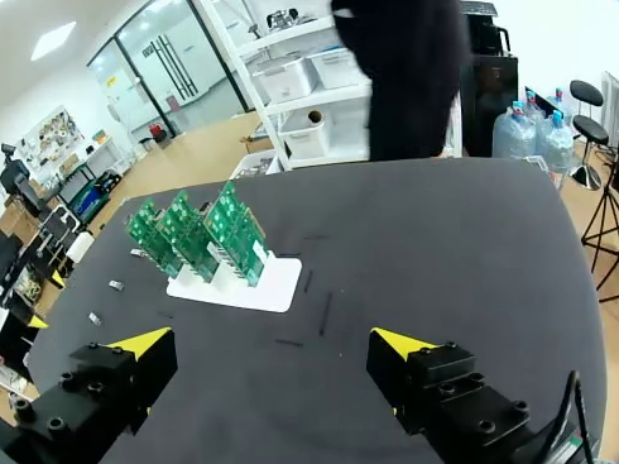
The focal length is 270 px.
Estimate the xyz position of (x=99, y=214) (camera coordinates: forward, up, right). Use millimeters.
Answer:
(2865, 272, -2908)

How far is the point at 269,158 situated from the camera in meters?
1.846

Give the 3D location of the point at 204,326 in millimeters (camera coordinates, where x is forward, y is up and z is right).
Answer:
(332, -132, -144)

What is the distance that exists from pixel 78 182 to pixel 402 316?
179.14 inches

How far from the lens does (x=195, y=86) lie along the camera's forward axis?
3.215 m

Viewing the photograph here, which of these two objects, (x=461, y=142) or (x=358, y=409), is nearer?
(x=358, y=409)

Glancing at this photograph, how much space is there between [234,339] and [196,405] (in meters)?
0.101

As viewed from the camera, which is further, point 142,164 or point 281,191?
point 142,164

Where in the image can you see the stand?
(241, 287)

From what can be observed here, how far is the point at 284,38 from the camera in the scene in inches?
43.71

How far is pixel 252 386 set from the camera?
25.8 cm

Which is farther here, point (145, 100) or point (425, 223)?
point (145, 100)

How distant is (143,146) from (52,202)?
85.26 inches

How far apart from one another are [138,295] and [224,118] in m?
3.807

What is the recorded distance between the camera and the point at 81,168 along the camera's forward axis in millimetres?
2891

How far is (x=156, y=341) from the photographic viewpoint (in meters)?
0.081

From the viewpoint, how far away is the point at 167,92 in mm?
3299

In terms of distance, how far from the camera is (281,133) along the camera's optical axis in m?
1.596
